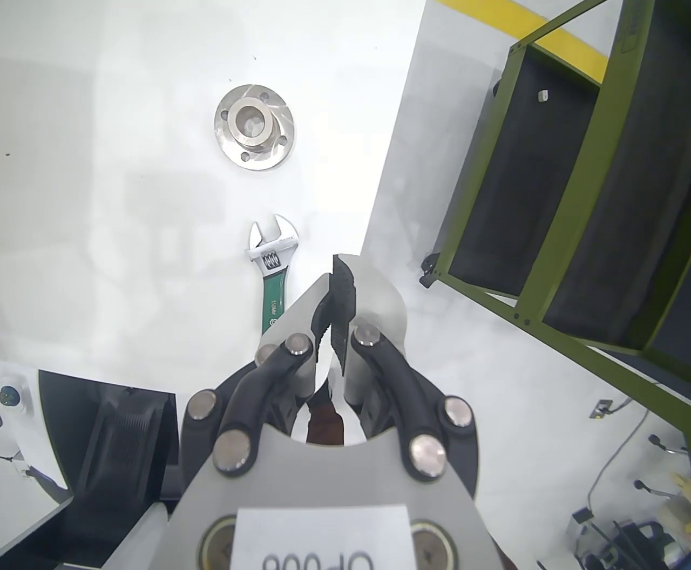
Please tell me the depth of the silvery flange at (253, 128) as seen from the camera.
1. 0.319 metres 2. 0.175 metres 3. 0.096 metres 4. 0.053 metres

2

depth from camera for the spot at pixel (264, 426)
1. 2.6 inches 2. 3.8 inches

1

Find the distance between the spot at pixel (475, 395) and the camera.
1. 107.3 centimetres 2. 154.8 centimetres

1

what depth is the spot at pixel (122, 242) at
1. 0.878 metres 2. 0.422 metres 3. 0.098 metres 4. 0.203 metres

4

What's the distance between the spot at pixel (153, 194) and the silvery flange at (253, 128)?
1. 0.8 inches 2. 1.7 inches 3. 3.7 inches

3

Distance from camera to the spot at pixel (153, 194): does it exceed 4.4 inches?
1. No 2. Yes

2

